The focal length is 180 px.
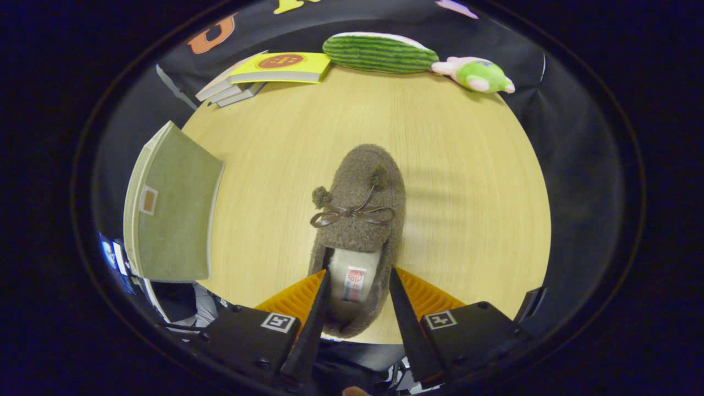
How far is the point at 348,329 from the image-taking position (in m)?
0.127

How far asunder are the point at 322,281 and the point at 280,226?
145mm

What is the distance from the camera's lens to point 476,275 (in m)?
0.193

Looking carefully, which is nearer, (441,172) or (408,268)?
(408,268)

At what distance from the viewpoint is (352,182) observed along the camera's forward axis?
16.4 centimetres

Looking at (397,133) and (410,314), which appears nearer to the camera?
(410,314)

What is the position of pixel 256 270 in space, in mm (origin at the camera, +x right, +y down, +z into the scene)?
(-156, 116, 227)

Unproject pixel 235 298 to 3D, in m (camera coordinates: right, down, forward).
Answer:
(-0.214, 0.187, 0.215)

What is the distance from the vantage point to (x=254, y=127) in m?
0.319

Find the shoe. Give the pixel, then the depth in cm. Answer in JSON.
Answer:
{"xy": [360, 220], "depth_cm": 14.8}

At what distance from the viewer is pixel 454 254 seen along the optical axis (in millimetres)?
206

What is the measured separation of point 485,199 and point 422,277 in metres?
0.158

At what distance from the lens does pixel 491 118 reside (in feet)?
0.860

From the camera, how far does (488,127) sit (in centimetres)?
25.6

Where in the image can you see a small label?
(355, 283)

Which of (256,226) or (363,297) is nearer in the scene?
(363,297)

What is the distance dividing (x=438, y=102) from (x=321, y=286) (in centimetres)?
39.9

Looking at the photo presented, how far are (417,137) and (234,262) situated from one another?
385mm

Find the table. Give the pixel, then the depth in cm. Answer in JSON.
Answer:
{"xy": [467, 181], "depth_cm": 23.1}

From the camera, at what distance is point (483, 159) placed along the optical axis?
0.238 metres
